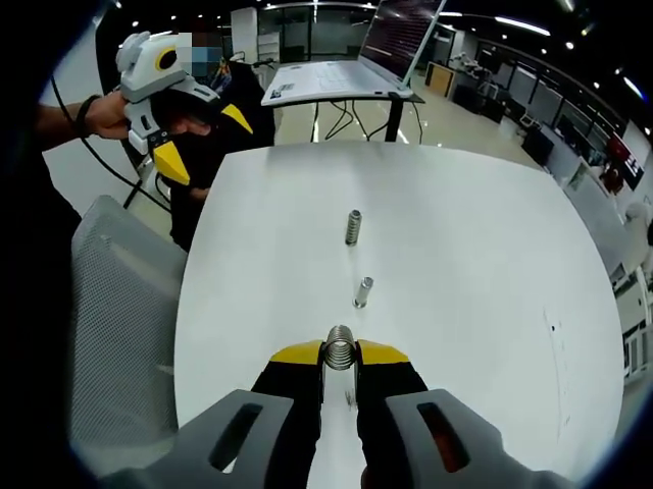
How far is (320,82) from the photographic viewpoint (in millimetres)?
326

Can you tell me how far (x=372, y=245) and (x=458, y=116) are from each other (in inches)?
154.79

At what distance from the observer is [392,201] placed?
0.341 metres

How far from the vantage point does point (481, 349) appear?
8.20 inches

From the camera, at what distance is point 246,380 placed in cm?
18.8

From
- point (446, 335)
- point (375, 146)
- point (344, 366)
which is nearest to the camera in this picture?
point (344, 366)

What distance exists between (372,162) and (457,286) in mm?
281

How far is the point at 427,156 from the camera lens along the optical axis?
1.423 ft

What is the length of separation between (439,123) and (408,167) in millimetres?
2876

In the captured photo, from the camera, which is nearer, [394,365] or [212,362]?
[394,365]

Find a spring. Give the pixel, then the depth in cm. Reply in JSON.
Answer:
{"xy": [339, 343], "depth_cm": 11.2}

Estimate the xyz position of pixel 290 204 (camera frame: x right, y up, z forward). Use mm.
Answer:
(-70, 70, 330)

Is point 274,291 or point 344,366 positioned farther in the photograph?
point 274,291

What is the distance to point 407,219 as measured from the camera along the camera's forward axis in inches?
12.61

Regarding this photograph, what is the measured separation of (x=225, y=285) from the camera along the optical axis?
0.250 metres

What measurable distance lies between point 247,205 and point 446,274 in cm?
32.0

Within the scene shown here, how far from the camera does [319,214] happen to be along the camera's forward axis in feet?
1.047

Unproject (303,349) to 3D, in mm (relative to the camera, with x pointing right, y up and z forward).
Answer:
(-15, -49, 95)
